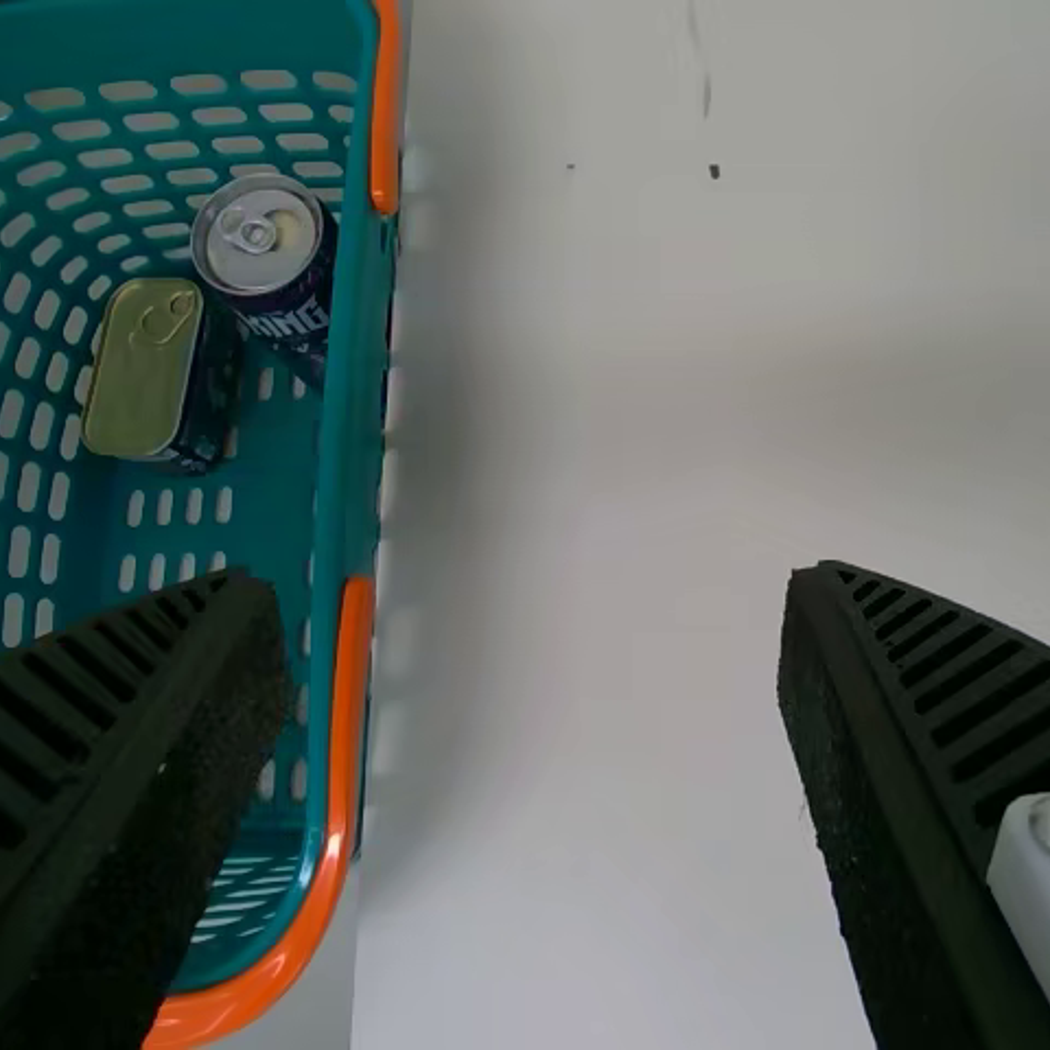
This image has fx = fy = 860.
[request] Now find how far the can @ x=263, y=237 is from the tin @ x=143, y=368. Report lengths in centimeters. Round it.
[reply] Close to 16 cm.
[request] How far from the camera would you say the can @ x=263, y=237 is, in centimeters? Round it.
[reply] Maybe 34 cm.
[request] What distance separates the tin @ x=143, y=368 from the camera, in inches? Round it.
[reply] I'd estimate 18 in.
